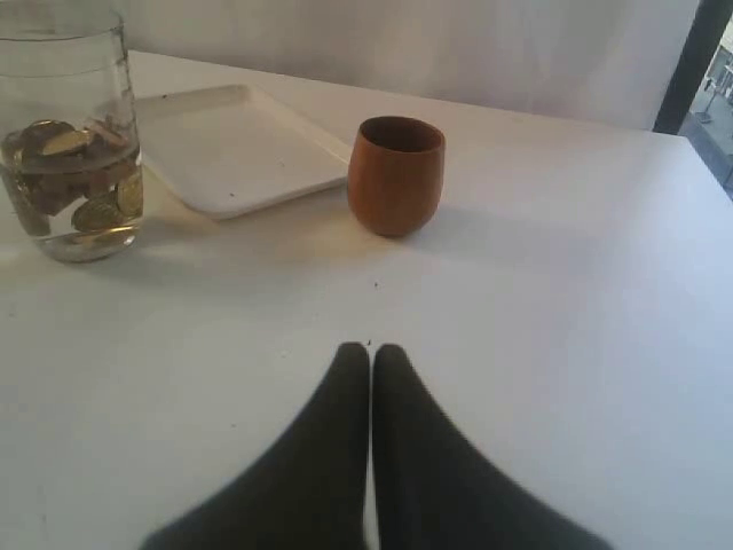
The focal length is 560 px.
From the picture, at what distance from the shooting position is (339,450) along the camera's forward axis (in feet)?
0.251

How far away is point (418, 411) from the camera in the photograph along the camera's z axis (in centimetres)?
8.8

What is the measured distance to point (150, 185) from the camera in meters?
0.472

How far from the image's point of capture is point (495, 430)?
11.98 inches

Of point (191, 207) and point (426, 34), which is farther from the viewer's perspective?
point (426, 34)

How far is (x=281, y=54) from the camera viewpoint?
725 millimetres

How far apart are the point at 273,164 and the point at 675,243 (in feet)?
1.174

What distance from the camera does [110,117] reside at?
0.333 metres

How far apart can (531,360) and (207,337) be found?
0.198 metres

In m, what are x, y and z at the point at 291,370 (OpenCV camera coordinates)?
(-0.042, 0.069, 0.323)

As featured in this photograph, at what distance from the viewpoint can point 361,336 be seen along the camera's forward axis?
0.352 m

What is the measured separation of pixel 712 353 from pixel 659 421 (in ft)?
0.279

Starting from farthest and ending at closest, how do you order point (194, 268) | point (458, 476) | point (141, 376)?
point (194, 268) > point (141, 376) > point (458, 476)

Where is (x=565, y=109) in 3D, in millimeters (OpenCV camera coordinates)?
(250, -177, 709)

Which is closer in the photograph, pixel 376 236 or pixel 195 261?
pixel 195 261

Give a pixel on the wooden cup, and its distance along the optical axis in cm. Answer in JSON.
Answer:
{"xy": [394, 174], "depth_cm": 40.0}

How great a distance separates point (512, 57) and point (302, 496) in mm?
698

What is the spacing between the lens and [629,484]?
0.287 metres
